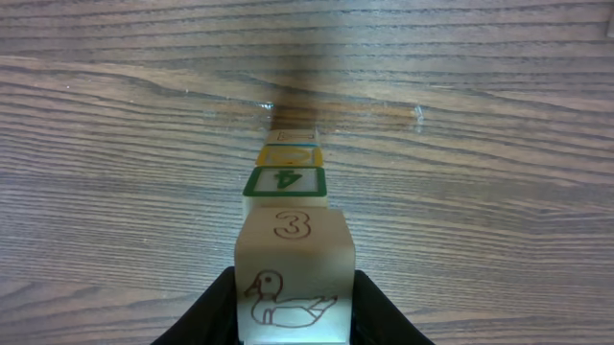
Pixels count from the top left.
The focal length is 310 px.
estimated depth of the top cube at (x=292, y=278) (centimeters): 7.7
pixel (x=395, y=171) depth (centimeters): 19.6
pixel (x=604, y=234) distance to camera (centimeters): 20.8
